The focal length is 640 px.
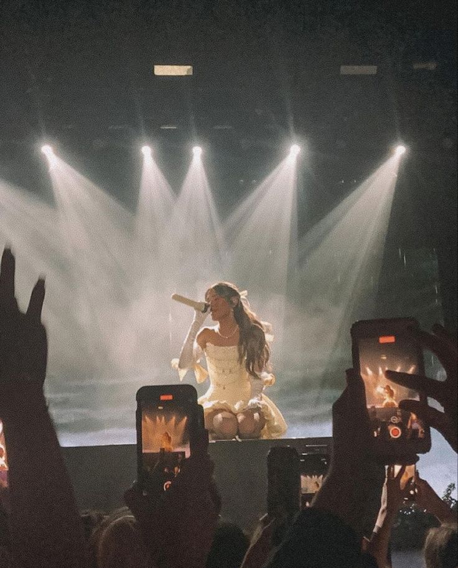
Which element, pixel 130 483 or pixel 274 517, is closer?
pixel 274 517

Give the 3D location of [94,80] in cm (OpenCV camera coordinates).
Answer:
(-98, -148, 469)

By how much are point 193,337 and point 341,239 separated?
6.46 ft

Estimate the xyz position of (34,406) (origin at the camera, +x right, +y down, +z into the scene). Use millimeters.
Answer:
(-196, 124, 651)

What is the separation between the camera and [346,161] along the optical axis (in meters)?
5.93

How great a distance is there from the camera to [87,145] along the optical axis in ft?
18.6

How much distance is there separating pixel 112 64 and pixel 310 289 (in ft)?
9.39

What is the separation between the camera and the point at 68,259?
5.98 metres

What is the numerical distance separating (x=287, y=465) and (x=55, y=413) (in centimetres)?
475

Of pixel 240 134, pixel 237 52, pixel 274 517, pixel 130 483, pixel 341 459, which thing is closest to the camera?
pixel 341 459

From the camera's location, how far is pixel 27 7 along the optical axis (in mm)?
3752

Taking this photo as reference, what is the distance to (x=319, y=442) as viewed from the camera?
379cm

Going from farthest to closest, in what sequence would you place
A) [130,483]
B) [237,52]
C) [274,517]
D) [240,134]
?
[240,134]
[237,52]
[130,483]
[274,517]

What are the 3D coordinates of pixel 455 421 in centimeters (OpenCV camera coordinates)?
(24, 15, 70)

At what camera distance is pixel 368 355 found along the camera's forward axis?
1423mm

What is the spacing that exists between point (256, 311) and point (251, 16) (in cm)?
286

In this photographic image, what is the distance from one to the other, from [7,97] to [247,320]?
247cm

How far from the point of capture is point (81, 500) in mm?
3641

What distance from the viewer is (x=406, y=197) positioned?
19.9 feet

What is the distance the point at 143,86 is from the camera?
15.7 ft

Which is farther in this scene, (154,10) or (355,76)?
(355,76)

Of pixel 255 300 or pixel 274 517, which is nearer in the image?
pixel 274 517

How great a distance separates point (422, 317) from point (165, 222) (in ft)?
8.44
